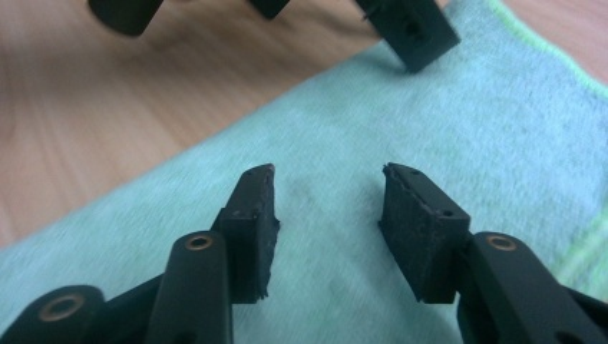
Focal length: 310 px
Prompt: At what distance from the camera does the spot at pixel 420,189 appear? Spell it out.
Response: Eight centimetres.

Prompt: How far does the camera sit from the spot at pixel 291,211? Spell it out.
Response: Twelve centimetres.

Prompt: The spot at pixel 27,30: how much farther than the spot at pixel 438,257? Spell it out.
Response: Eleven centimetres.

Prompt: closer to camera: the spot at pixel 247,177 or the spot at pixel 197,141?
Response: The spot at pixel 247,177.

